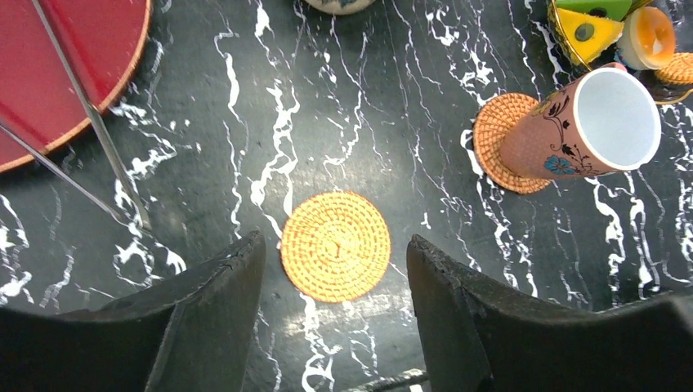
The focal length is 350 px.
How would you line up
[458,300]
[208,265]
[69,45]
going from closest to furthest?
[458,300]
[208,265]
[69,45]

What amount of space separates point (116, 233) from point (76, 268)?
3.8 cm

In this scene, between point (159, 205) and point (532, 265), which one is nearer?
point (159, 205)

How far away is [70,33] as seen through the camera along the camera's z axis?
0.290m

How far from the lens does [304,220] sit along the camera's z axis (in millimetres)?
312

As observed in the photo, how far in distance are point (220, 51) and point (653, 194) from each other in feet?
1.630

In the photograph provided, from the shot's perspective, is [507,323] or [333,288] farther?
[333,288]

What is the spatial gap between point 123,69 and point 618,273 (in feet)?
1.735

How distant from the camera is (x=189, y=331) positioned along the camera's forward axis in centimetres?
7.6

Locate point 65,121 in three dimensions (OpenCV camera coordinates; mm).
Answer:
(-220, -63, 280)

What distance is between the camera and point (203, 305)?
0.084 meters

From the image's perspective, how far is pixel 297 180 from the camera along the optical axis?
0.319 meters

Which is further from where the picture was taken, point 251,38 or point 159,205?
point 251,38

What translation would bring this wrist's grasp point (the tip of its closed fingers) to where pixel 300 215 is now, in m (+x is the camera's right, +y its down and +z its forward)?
(-0.033, -0.004, 0.162)

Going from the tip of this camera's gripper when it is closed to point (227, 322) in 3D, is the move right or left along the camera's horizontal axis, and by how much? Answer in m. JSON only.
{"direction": "left", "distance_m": 0.030}

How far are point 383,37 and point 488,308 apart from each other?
338 millimetres

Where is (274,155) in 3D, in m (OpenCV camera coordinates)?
(-0.059, -0.039, 0.317)

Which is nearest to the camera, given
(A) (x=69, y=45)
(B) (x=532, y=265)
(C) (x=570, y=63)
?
(A) (x=69, y=45)

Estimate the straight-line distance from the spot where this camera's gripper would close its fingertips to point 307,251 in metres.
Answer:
0.163

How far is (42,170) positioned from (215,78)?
0.155 metres

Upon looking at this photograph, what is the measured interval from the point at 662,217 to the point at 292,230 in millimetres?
424

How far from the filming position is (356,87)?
342mm

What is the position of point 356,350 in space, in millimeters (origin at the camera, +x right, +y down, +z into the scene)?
(15, 134, 312)

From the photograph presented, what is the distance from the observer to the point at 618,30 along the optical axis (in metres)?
0.360

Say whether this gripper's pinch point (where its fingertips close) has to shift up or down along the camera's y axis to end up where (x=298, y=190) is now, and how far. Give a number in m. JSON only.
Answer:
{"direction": "up", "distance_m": 0.026}

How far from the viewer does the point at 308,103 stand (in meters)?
0.330

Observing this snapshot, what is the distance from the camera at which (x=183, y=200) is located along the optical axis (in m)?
0.296
